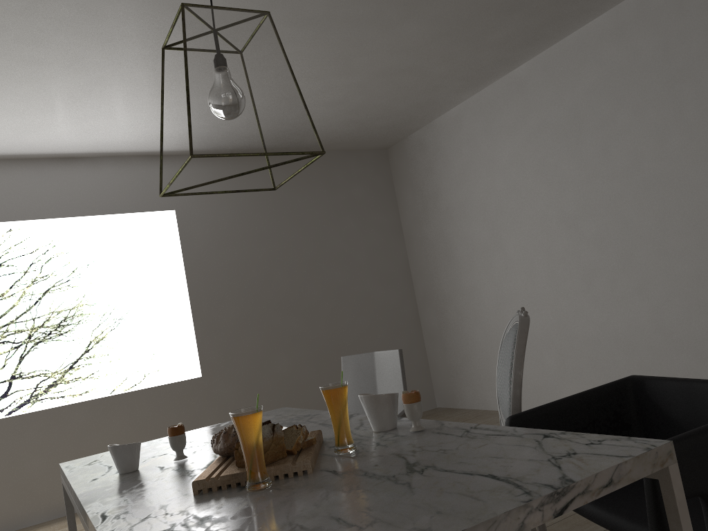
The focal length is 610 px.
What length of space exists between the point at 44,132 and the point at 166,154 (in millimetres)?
977

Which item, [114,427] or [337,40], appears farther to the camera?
[114,427]

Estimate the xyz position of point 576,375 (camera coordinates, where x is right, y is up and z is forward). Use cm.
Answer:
(147, -72, 404)

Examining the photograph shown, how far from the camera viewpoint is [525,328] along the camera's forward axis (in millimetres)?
1814

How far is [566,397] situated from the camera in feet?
5.53

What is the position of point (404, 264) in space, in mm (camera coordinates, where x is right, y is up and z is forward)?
(451, 9, 5521)

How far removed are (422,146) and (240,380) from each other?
7.94ft

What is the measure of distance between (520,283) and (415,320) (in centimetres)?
132

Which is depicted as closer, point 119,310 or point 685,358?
point 685,358

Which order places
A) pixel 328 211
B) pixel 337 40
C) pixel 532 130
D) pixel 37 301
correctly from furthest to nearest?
pixel 328 211 → pixel 37 301 → pixel 532 130 → pixel 337 40

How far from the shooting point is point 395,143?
5.49 metres

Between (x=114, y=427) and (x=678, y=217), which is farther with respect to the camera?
(x=114, y=427)

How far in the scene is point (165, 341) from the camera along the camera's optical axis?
4809 millimetres

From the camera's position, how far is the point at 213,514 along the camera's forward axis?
1.14m

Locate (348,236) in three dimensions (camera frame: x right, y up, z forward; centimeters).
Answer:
(-5, 25, 529)

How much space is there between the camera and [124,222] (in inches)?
189

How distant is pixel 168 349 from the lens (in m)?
4.81

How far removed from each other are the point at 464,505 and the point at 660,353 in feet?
9.93

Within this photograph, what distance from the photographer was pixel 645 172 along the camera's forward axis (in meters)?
3.46

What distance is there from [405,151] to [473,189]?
3.07ft

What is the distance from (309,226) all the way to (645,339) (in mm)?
2694

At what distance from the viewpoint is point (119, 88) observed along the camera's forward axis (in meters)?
3.38

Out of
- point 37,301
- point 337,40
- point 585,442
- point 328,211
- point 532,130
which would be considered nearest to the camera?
point 585,442
